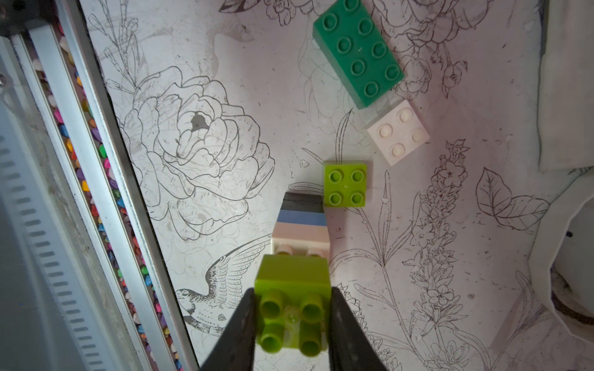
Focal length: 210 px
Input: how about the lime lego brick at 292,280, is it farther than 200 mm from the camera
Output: no
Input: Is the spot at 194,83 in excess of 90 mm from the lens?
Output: yes
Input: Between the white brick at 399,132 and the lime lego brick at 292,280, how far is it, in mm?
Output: 121 mm
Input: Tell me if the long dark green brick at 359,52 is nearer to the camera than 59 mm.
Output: no
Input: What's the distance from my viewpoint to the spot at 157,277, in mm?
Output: 213 mm
